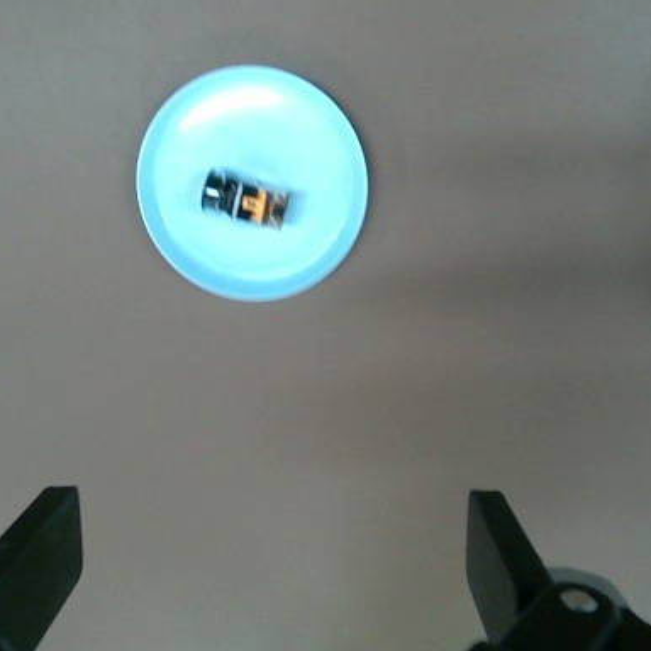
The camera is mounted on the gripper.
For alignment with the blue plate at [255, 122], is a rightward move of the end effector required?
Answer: No
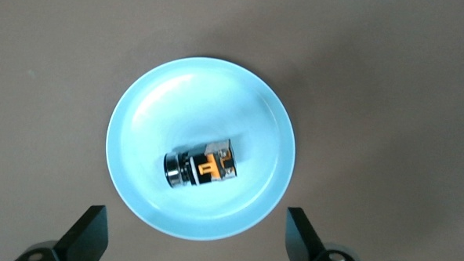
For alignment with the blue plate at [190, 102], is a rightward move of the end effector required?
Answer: No
